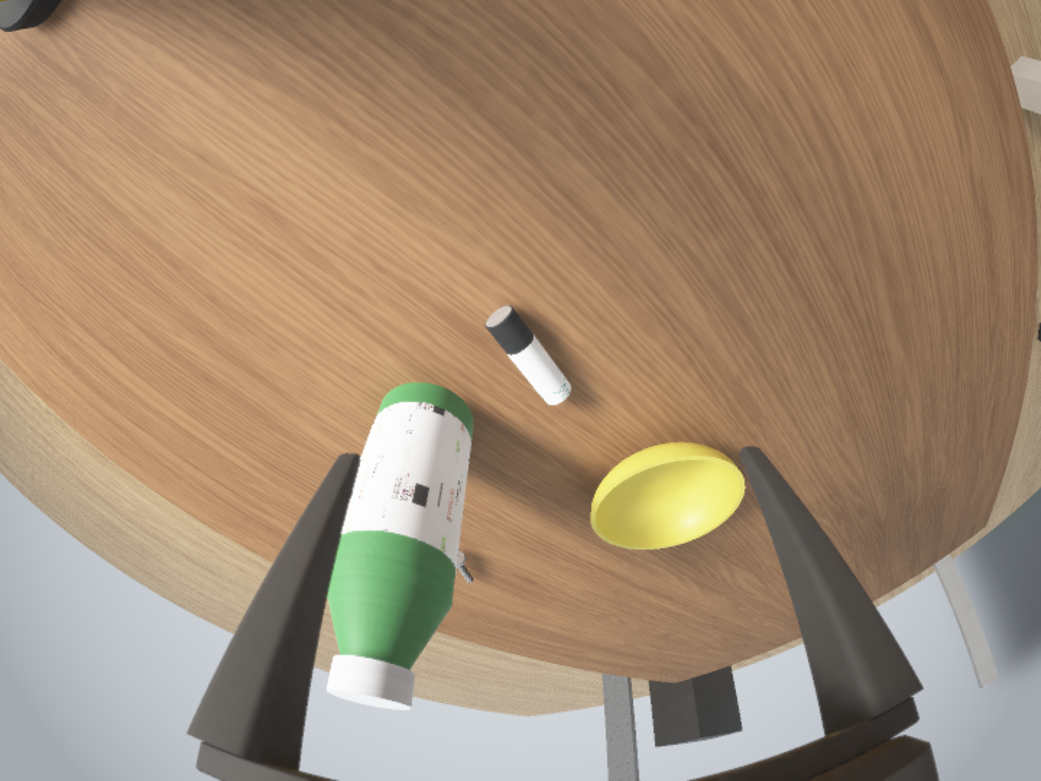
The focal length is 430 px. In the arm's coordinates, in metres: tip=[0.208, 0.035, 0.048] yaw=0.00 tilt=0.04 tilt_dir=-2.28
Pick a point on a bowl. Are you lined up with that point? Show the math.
Bowl: at (665, 496)
Spot straight below the gripper: (545, 292)
Offset right in the image ≈ 0.084 m
Offset up in the image ≈ -0.139 m
Image right, in the arm's axes = (cos(yaw), sin(yaw)) = (cos(0.00), sin(0.00)) = (1.000, 0.000)
Image up, in the arm's axes = (-sin(yaw), cos(yaw)) = (0.000, 1.000)
Move = offset right × image right + offset up × image up = 0.084 × (1.000, 0.000) + (-0.139) × (0.000, 1.000) = (0.084, -0.139) m
Goal = tip + move = (0.208, 0.035) + (0.084, -0.139) = (0.292, -0.104) m
Length of the move = √(0.084² + (-0.139)²) = 0.162 m
Lined up (within 0.02 m)? 0.162 ≥ 0.02, so no
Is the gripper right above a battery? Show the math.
Battery: at (528, 355)
Spot straight below the gripper: (545, 292)
Offset right in the image ≈ -0.007 m
Offset up in the image ≈ -0.023 m
Image right, in the arm's axes = (cos(yaw), sin(yaw)) = (cos(0.00), sin(0.00)) = (1.000, 0.000)
Image up, in the arm's axes = (-sin(yaw), cos(yaw)) = (0.000, 1.000)
Move = offset right × image right + offset up × image up = -0.007 × (1.000, 0.000) + (-0.023) × (0.000, 1.000) = (-0.007, -0.023) m
Goal = tip + move = (0.208, 0.035) + (-0.007, -0.023) = (0.201, 0.012) m
Length of the move = √((-0.007)² + (-0.023)²) = 0.024 m
Lined up (within 0.02 m)? 0.024 ≥ 0.02, so no
